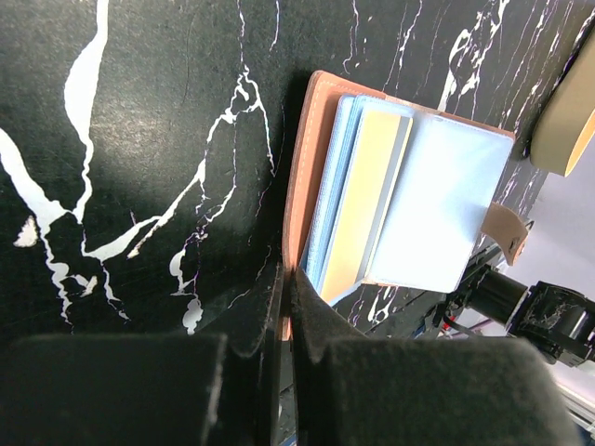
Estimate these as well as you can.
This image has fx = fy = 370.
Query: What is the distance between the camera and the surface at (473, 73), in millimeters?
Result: 226 millimeters
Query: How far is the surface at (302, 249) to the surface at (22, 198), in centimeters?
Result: 9.4 centimeters
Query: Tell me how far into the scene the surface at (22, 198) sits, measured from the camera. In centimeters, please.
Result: 8.1 centimeters
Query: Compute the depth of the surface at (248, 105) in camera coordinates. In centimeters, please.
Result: 11.5 centimeters
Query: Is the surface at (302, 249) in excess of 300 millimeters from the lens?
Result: No
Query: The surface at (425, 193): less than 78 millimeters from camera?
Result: No
